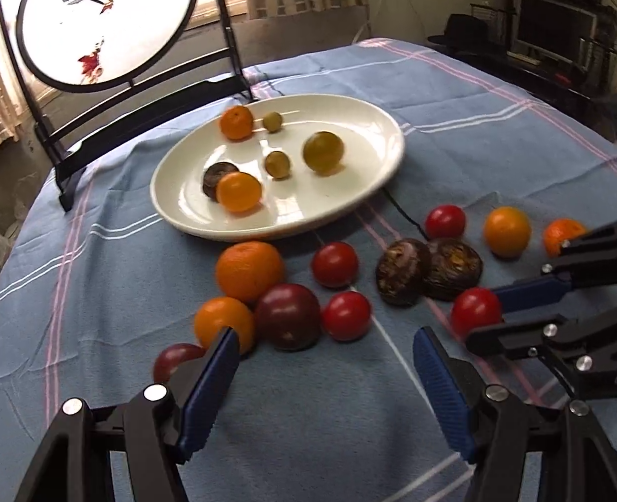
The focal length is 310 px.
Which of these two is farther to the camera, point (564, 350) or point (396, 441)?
point (396, 441)

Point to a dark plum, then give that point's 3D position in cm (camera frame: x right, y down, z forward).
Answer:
(288,309), at (-1.1, 3.2, 16.6)

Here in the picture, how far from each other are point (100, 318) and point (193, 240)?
0.109 metres

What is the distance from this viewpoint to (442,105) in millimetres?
380

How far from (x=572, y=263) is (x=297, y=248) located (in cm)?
19.2

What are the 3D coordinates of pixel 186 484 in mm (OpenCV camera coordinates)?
(-70, 129, 125)

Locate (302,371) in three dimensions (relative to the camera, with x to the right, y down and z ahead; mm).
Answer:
(-4, 69, 168)

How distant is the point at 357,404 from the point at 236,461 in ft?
0.244

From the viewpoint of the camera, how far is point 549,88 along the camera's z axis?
2.251ft

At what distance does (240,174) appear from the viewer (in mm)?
249

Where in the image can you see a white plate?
(380, 165)

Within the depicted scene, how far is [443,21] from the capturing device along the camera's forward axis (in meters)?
1.046

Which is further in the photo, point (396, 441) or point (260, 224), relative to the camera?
point (260, 224)

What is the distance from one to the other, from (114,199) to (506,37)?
1773 millimetres

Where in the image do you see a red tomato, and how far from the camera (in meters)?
(346,316), 0.167 meters

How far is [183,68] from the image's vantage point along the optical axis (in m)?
0.390

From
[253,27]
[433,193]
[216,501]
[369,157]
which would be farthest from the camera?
[253,27]

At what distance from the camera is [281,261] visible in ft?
0.648

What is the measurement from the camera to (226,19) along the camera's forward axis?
0.363m

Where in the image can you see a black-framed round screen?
(105, 6)

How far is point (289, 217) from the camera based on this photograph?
25.1 cm
